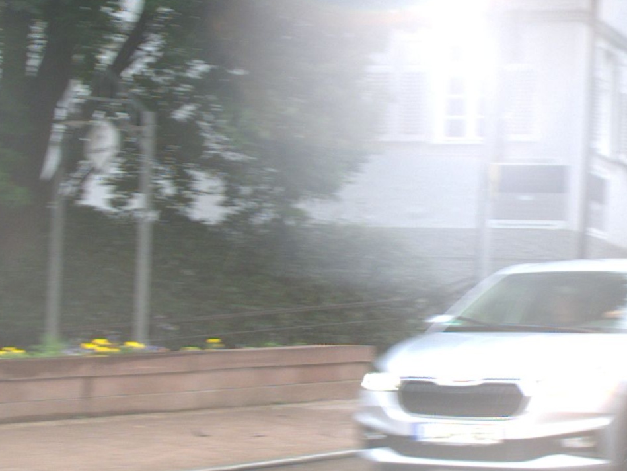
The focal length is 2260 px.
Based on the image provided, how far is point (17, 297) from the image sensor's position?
75.1 feet

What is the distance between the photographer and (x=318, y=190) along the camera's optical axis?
79.0 feet

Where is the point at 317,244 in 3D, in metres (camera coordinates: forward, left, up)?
(24.35, -0.04, -0.10)

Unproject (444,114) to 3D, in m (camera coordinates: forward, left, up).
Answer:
(29.06, -1.68, 1.54)

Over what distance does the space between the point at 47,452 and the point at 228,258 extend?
8.56 m

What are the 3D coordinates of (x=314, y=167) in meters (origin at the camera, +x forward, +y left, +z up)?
(21.92, -0.01, 0.66)

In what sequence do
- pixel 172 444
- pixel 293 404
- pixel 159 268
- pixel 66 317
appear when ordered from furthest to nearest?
1. pixel 66 317
2. pixel 159 268
3. pixel 293 404
4. pixel 172 444

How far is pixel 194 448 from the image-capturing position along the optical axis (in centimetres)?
1608

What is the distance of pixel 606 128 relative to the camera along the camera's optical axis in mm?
28583

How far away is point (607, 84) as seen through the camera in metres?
28.6

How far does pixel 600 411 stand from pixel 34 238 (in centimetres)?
1092

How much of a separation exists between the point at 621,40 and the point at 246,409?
12131 mm

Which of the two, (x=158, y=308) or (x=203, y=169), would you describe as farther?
(x=203, y=169)

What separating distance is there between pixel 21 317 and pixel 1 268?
0.53m

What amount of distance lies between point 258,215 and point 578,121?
5.45m

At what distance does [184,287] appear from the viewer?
23.6m

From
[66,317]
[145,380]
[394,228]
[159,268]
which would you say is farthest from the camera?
[394,228]

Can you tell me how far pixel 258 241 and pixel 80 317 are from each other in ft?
7.68

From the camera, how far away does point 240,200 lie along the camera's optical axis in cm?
3015

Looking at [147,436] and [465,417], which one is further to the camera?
[147,436]

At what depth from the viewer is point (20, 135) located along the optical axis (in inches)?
905

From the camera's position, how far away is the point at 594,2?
93.2 ft

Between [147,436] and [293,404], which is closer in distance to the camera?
[147,436]
